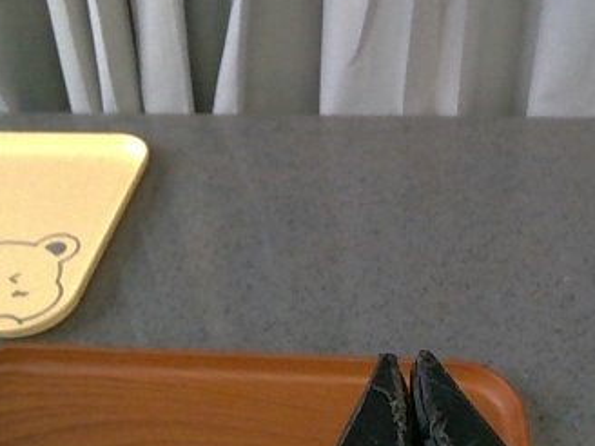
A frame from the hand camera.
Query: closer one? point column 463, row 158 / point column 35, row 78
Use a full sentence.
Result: Of point column 463, row 158 and point column 35, row 78, the shallower in depth is point column 463, row 158.
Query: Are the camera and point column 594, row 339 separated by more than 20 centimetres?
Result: Yes
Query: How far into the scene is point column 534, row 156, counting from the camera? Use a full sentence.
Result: Relative to the camera, point column 534, row 156 sits at a depth of 57.9 centimetres.
